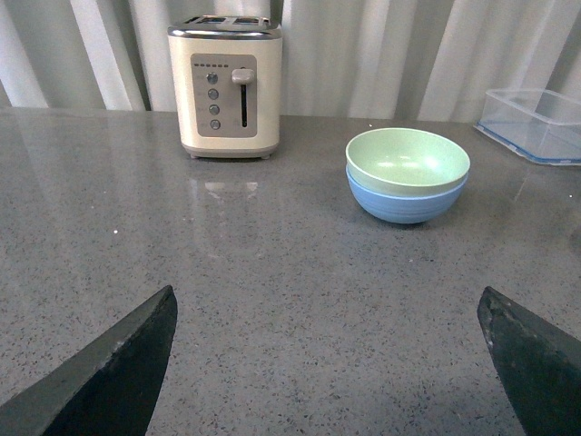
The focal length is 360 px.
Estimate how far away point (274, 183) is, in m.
0.500
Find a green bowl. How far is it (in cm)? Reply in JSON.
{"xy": [402, 163], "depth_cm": 48.1}
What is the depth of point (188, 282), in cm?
32.9
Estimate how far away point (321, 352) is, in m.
0.272
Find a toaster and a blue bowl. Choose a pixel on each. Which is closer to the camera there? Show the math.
Toaster: pixel (227, 58), depth ≈ 46.2 cm
Blue bowl: pixel (388, 208), depth ≈ 39.5 cm
Comparison: 39.5 < 46.2
Closer to the camera: blue bowl
